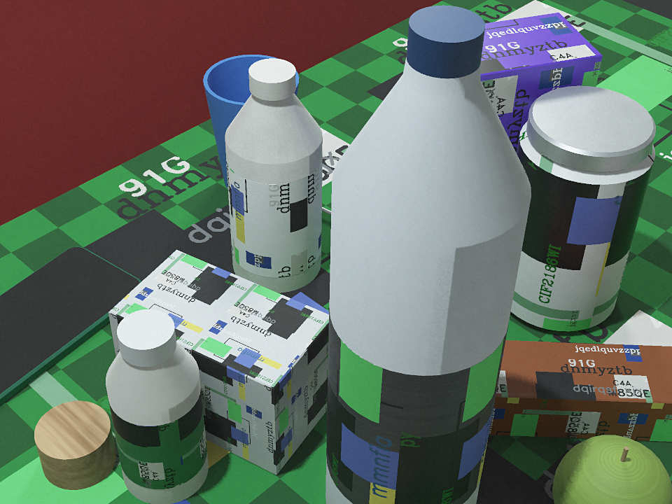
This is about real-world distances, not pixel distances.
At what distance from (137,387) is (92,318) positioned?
174 mm

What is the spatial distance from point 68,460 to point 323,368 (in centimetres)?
15.7

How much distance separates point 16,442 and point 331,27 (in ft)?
2.68

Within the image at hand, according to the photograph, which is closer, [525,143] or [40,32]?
[525,143]

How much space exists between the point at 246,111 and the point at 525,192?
272 millimetres

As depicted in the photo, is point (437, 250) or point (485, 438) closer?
point (437, 250)

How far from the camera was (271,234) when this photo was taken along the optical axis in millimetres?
707

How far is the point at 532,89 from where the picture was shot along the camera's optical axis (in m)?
0.68

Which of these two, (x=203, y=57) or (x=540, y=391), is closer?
(x=540, y=391)

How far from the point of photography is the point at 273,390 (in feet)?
1.88

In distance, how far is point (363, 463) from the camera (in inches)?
20.94

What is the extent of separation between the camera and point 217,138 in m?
0.80

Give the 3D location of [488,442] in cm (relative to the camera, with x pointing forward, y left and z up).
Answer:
(64.4, -9.5, -11.8)

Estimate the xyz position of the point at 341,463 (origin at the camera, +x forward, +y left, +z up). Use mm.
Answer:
(550, -3, -112)

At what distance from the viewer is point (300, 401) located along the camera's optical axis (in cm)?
61.4

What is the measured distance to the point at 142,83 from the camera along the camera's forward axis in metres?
1.13

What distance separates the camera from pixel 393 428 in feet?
1.65

